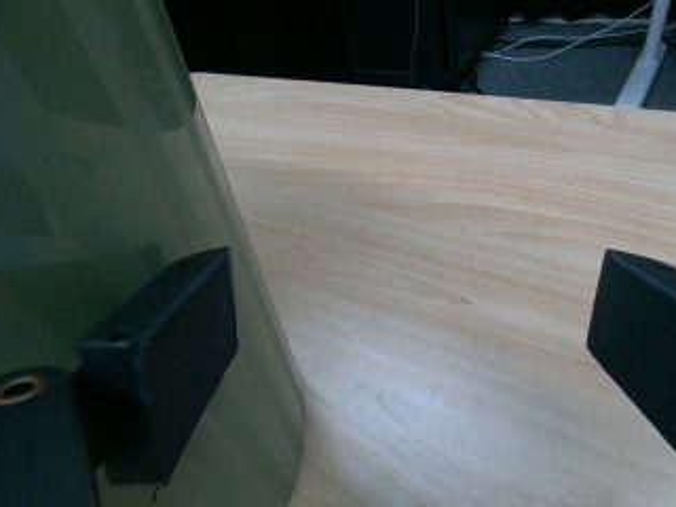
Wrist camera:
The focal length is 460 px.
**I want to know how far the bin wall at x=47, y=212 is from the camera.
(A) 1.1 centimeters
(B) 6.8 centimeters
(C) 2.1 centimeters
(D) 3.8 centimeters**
B

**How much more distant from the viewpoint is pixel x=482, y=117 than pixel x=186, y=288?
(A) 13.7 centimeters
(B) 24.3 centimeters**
B

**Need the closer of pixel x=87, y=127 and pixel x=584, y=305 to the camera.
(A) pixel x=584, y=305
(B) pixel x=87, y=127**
B

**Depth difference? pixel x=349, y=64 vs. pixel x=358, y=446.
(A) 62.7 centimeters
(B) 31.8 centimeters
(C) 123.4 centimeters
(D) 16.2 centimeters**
C

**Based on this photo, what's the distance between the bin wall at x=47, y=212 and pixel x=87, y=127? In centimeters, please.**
1.4 centimeters.

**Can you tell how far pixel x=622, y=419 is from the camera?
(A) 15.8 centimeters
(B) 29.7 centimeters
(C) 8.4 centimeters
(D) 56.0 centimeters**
A

